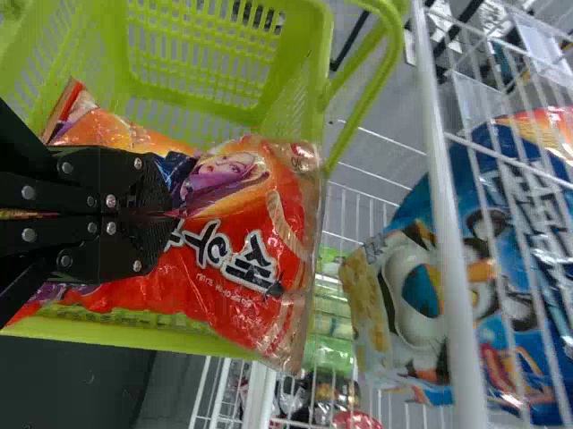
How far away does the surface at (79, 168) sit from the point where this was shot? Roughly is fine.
117 mm
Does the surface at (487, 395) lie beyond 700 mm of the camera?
nope
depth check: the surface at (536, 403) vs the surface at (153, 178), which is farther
the surface at (536, 403)
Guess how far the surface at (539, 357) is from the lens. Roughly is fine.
274 mm
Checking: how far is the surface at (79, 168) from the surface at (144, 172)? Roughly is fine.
34 mm
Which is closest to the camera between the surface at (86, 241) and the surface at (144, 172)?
the surface at (86, 241)
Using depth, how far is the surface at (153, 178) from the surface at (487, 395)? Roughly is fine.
318 mm
